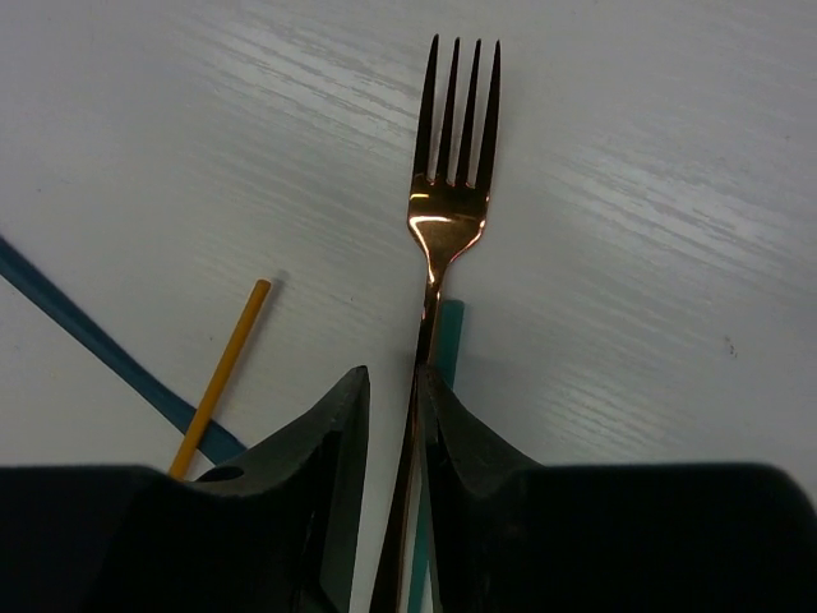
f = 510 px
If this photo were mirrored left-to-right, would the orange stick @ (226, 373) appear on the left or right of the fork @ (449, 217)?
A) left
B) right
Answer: B)
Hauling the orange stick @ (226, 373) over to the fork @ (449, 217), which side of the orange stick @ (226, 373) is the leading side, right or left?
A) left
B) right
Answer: B)
